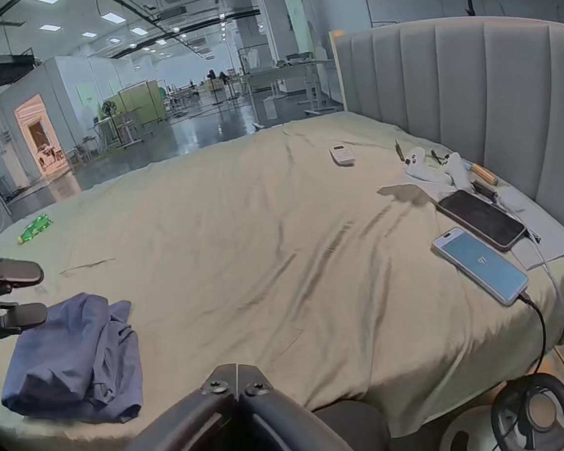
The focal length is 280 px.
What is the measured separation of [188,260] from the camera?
46.3 centimetres

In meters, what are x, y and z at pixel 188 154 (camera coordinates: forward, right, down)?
(1.110, -0.386, -0.307)

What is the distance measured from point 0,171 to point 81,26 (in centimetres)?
444.1

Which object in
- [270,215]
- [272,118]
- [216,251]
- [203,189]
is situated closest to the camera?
[216,251]

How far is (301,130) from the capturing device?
1.063 m

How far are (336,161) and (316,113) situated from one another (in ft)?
10.238

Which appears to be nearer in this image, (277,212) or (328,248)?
(328,248)

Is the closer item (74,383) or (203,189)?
(74,383)

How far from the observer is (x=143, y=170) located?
1.102 meters

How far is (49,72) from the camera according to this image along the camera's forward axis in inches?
182.10

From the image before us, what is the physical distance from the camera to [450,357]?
0.824 ft

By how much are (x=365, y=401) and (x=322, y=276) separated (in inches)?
7.07

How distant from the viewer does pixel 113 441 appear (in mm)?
200

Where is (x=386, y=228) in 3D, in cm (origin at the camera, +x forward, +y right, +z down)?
(44.6, 17.5, 0.4)

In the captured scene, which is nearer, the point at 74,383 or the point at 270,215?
the point at 74,383

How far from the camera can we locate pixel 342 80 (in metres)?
1.142

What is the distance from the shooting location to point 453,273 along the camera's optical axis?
338 mm

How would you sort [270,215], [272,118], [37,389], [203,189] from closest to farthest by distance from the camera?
[37,389], [270,215], [203,189], [272,118]

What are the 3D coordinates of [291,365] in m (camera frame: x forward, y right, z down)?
(0.273, 0.014, 0.148)

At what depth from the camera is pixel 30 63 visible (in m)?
4.251

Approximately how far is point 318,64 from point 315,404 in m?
4.461

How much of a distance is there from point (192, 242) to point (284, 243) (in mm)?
182

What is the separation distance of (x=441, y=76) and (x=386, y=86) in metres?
0.277
